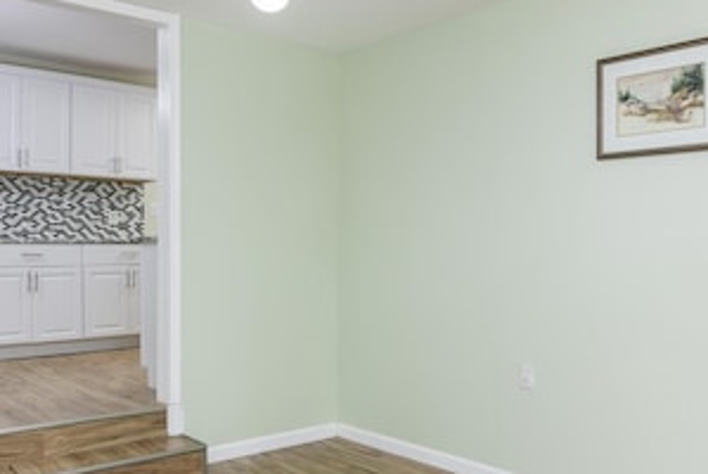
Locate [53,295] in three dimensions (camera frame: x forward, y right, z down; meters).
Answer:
(6.06, -2.43, 0.48)

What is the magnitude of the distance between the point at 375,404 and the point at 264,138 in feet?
5.60

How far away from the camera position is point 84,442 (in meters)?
3.69

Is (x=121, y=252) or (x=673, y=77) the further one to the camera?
(x=121, y=252)

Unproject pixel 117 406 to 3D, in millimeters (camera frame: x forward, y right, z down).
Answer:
(4153, -1321, 952)

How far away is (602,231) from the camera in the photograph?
10.7 feet

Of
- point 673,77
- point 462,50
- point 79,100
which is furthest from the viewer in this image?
point 79,100

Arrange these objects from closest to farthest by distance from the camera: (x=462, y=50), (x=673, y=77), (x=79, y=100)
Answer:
1. (x=673, y=77)
2. (x=462, y=50)
3. (x=79, y=100)

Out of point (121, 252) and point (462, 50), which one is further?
point (121, 252)

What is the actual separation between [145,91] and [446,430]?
4.04 m

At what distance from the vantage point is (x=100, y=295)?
249 inches

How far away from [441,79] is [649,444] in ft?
6.99

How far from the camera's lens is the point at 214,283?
4.13m

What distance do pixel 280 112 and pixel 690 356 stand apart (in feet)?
8.66

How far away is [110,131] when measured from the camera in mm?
6237

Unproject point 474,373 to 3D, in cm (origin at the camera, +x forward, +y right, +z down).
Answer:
(382, 64, 72)

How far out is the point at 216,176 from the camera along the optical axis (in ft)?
13.6

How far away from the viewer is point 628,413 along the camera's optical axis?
3137 millimetres

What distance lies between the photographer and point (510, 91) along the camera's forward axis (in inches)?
144

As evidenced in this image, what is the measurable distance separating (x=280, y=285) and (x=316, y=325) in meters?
0.37

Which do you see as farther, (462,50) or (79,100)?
(79,100)

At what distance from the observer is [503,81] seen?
3701 millimetres

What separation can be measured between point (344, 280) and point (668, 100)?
7.53 ft
